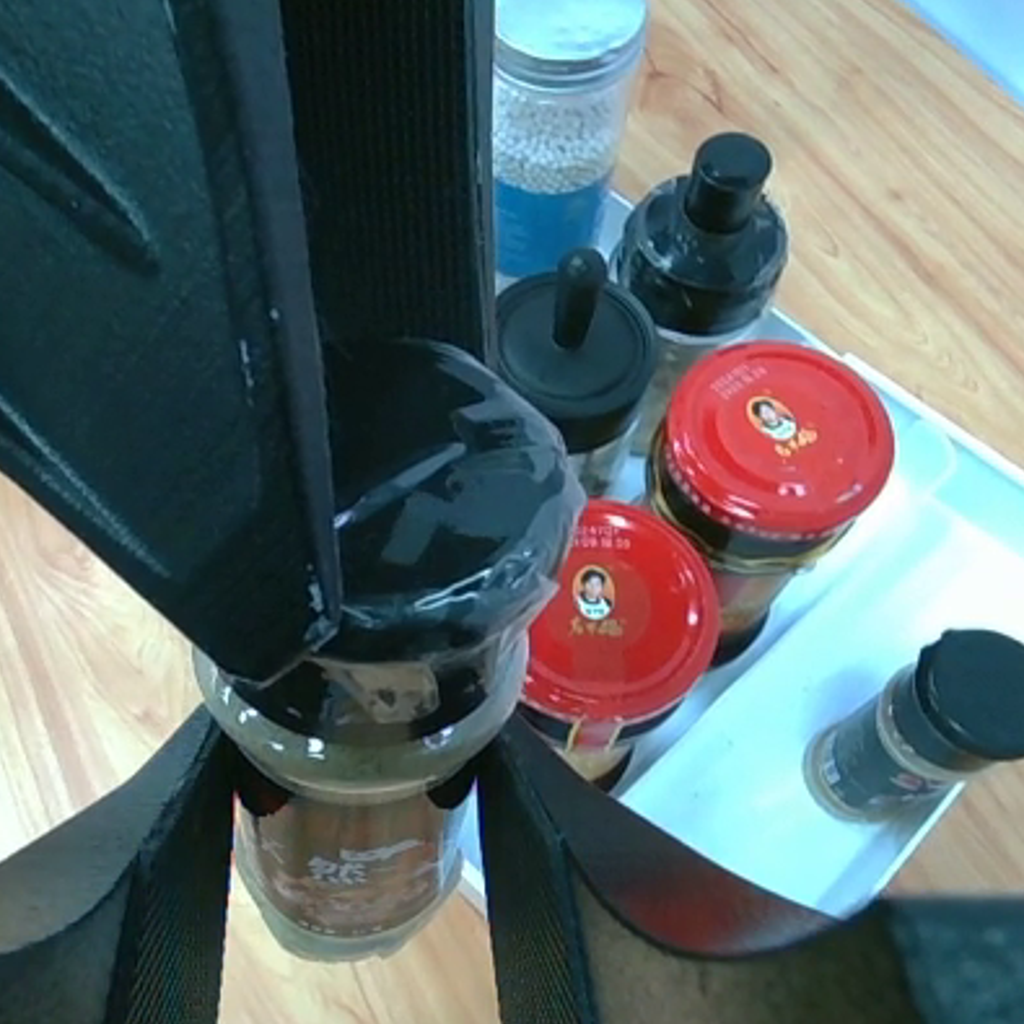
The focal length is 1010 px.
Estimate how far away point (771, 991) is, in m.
0.046
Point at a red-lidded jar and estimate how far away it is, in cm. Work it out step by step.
Location: (776, 442)
Opposite edges: (667, 417), (823, 550)
Apparent size = sqrt((823 - 667)**2 + (550 - 417)**2) = 205 px
Physical size ~ 5.9 cm
Depth = focal length * physical size / apparent size = 1010 * 5.9 / 205 = 29.1 cm
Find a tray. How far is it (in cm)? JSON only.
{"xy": [970, 545], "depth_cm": 42.3}
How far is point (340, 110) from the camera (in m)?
0.109
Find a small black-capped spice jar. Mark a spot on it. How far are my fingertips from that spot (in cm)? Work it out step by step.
Where the fingertips would meet: pixel (362, 732), depth ~ 14.9 cm
Small black-capped spice jar: pixel (978, 703), depth ~ 29.1 cm
Forward = object depth - fingertip depth = 29.1 - 14.9 = 14.2 cm
Right of the fingertips ~ 17.9 cm
Down from the fingertips ~ 1.2 cm
Distance = sqrt(forward**2 + right**2 + down**2) = sqrt(14.2**2 + 17.9**2 + 1.2**2) = 22.9 cm
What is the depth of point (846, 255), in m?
0.493
